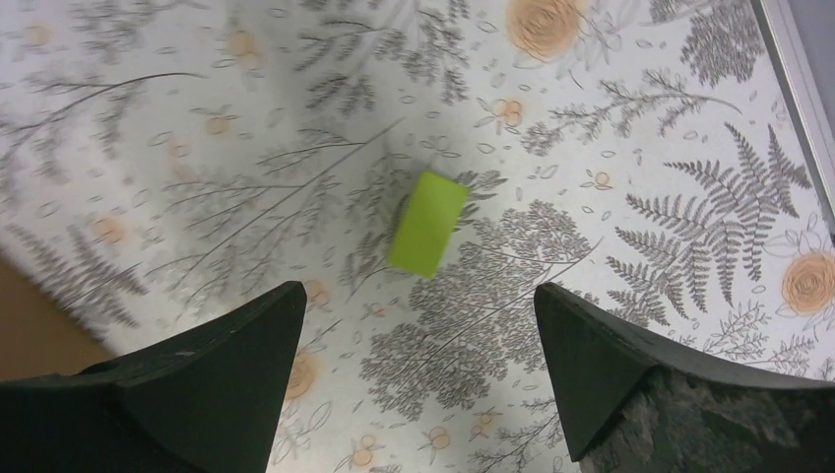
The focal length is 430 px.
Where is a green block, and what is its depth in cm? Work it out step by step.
Position in the image: (425, 223)
Opposite edges: (406, 271), (446, 178)
Size in the image = √((446 − 406)² + (271 − 178)²) = 101 px
Physical size ≈ 5.0 cm
Depth = focal length × physical size ÷ size in the image = 430 × 5.0 ÷ 101 = 21.3 cm
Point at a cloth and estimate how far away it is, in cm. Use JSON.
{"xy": [640, 197], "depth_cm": 24.9}
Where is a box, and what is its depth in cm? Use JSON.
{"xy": [29, 330], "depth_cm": 19.7}
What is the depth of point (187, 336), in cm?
9.4
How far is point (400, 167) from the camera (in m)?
0.230
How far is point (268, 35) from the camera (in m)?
0.212
